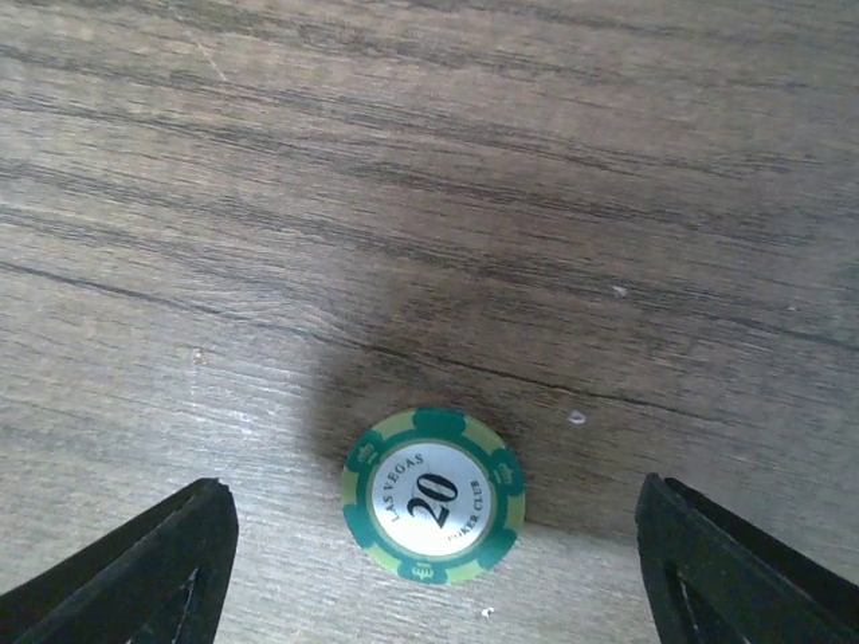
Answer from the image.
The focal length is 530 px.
> Would the chip make it through a 2 cm-wide passage?
No
